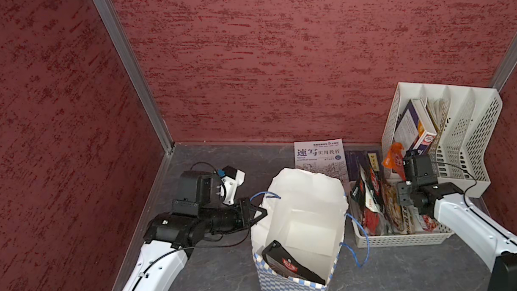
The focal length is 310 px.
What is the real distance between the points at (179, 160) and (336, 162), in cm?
61.0
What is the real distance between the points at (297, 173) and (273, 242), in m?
0.18
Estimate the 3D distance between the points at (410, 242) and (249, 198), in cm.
54.3
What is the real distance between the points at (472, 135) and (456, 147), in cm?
11.4
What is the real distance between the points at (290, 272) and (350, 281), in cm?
25.1
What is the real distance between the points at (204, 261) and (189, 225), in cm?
44.9
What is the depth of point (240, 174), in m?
0.71
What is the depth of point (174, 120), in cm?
118.1
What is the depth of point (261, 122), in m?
1.19
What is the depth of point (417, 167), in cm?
70.5
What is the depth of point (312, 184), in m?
0.81
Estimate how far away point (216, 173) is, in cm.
68.3
